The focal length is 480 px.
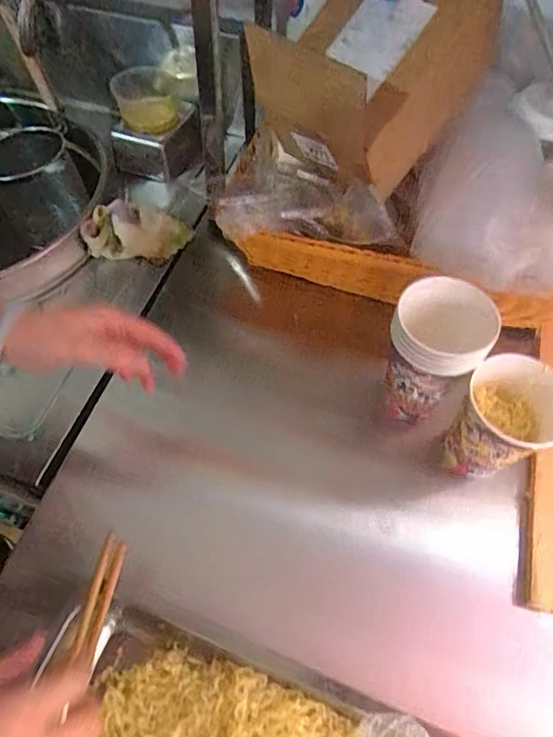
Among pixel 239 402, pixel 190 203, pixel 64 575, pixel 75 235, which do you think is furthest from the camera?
pixel 239 402

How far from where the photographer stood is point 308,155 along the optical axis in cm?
53.5

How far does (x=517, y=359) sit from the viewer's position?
0.421 meters

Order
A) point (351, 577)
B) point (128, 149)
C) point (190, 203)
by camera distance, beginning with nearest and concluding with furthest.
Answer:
point (128, 149)
point (190, 203)
point (351, 577)

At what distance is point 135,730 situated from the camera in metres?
0.337

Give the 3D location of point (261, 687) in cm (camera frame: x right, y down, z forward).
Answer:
(-1.1, 23.4, 34.9)

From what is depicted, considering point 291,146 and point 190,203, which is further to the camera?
point 190,203

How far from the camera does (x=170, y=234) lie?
0.623m

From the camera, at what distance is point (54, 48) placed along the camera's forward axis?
74.4 centimetres

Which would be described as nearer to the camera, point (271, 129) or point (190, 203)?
point (271, 129)

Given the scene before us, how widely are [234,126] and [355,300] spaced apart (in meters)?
0.374

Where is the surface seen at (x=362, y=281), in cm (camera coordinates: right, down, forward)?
(10.2, -10.3, 56.3)

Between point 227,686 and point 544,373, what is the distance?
0.360 metres

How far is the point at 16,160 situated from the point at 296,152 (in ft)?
1.638

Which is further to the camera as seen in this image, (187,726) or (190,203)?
(190,203)

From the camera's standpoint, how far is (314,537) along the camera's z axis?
218.7 cm

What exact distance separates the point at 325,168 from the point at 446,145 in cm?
17.7

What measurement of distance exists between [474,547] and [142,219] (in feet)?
5.830

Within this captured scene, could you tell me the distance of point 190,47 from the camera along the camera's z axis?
2.207 ft

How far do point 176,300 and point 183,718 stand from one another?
0.506 metres

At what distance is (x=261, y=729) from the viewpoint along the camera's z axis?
0.329m

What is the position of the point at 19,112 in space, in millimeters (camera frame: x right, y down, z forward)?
(-400, -399, 745)

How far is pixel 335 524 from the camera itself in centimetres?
218.5
